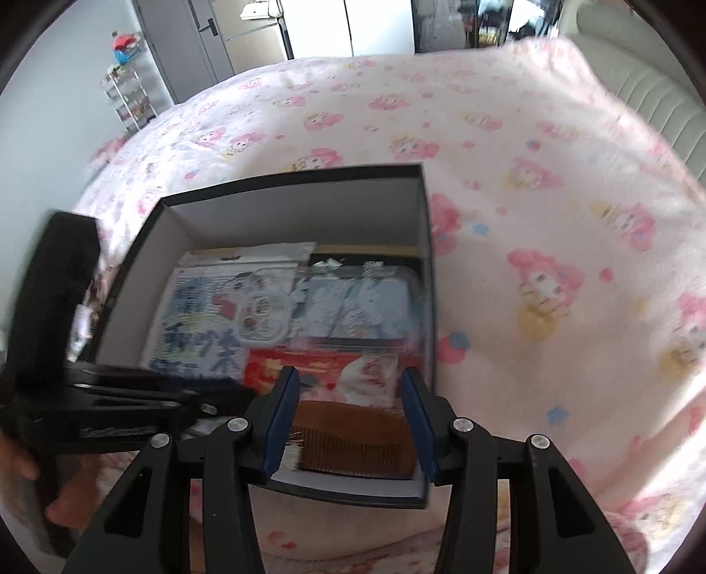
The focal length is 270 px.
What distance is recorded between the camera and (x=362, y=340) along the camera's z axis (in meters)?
0.195

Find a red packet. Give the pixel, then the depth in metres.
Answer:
(336, 371), 0.191 metres

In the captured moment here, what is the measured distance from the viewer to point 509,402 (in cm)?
17.8

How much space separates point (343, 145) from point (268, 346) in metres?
0.345

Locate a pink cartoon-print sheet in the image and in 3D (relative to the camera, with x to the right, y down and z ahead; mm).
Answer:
(552, 186), at (269, -154, 260)

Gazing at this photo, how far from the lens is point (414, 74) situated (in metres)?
0.541

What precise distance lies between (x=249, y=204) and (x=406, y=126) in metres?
0.334

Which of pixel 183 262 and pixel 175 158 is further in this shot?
pixel 175 158

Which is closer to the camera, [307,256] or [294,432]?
[294,432]

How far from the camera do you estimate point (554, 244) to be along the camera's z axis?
0.222 m

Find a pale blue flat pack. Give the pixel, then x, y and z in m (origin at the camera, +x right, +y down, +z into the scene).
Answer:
[362, 305], at (0.010, 0.002, 0.207)

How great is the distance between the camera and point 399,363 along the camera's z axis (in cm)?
18.8

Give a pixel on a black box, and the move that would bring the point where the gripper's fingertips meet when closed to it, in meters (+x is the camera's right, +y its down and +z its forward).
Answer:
(424, 208), offset (0.056, -0.107, 0.061)

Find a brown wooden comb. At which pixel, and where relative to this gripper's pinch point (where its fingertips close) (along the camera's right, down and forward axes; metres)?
[353,442], offset (0.002, 0.056, 0.036)

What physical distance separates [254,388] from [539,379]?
23.1cm

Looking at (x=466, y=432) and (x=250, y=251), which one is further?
(x=250, y=251)

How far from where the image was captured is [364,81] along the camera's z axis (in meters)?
0.541

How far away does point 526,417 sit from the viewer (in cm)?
16.8

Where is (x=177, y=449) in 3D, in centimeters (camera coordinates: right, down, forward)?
(-5.5, 4.7, 6.5)

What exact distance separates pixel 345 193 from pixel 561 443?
0.282 m

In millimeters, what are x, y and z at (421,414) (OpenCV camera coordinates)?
(24, 37, 84)

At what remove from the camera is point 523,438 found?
16.0 centimetres

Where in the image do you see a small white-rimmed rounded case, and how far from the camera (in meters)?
[264, 319], 0.220 meters
